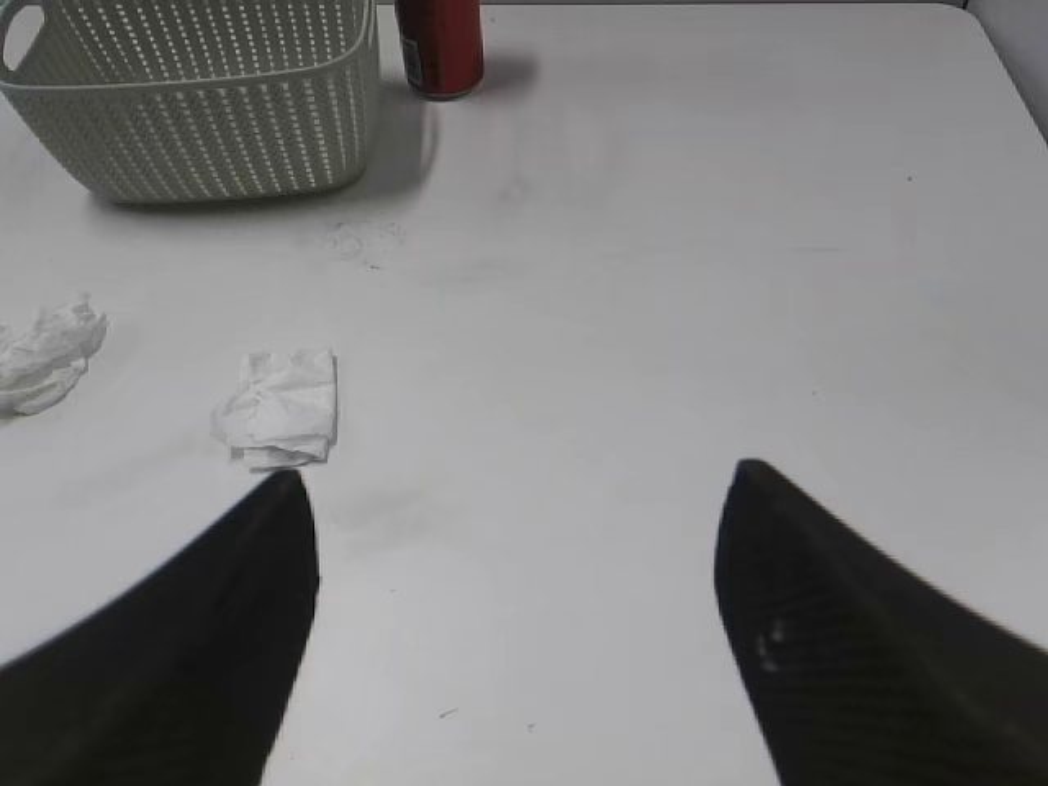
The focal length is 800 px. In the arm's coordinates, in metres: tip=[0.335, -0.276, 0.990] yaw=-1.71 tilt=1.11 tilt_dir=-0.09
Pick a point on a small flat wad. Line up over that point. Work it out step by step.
Small flat wad: at (280, 406)
Where the gripper would land: below the picture
Gap right in the picture: about -0.129 m
Gap up in the picture: about 0.171 m
Picture right, in the arm's axes = (cos(yaw), sin(yaw)) = (cos(-1.71), sin(-1.71)) = (-0.139, -0.990)
Picture up, in the arm's axes = (-sin(yaw), cos(yaw)) = (0.990, -0.139)
Move = gap right * picture right + gap up * picture up = -0.129 * (-0.139, -0.990) + 0.171 * (0.990, -0.139) = (0.187, 0.104) m
Target = tip + move = (0.335, -0.276) + (0.187, 0.104) = (0.522, -0.172) m
Length of the move = sqrt(0.187^2 + 0.104^2) = 0.214 m
Lined up before the move (within 0.02 m)? 0.214 >= 0.02, so no
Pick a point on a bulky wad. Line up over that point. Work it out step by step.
Bulky wad: at (46, 352)
Where the gripper would land: below the picture
Gap right in the picture: about -0.250 m
Gap up in the picture: about 0.205 m
Picture right, in the arm's axes = (cos(yaw), sin(yaw)) = (cos(-1.71), sin(-1.71)) = (-0.139, -0.990)
Picture up, in the arm's axes = (-sin(yaw), cos(yaw)) = (0.990, -0.139)
Move = gap right * picture right + gap up * picture up = -0.250 * (-0.139, -0.990) + 0.205 * (0.990, -0.139) = (0.238, 0.219) m
Target = tip + move = (0.335, -0.276) + (0.238, 0.219) = (0.573, -0.057) m
Length of the move = sqrt(0.238^2 + 0.219^2) = 0.323 m
Lined up before the move (within 0.02 m)? 0.323 >= 0.02, so no
